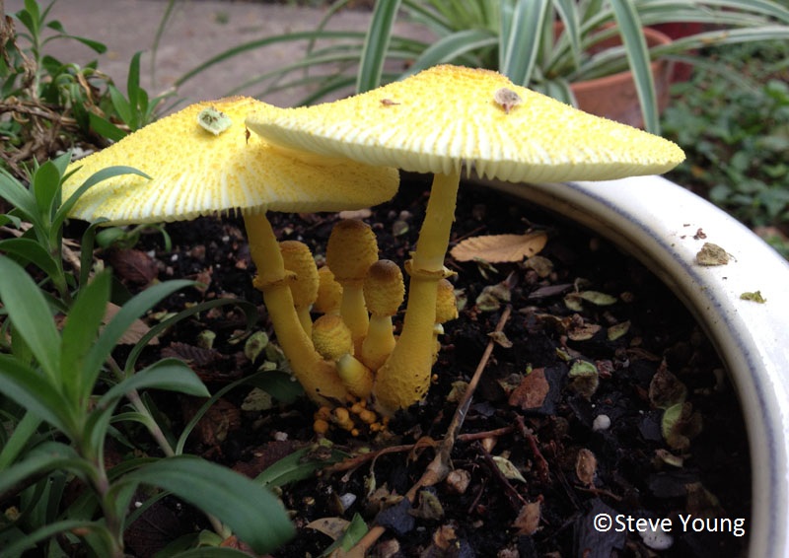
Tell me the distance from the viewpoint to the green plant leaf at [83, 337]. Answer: 0.145 metres.
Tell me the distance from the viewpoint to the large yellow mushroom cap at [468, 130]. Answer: 0.154 metres.
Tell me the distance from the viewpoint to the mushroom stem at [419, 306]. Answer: 0.190 metres.
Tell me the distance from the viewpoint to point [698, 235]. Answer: 0.204 metres.
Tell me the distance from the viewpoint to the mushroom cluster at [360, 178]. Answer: 0.180 metres.
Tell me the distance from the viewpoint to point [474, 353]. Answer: 0.219 metres.
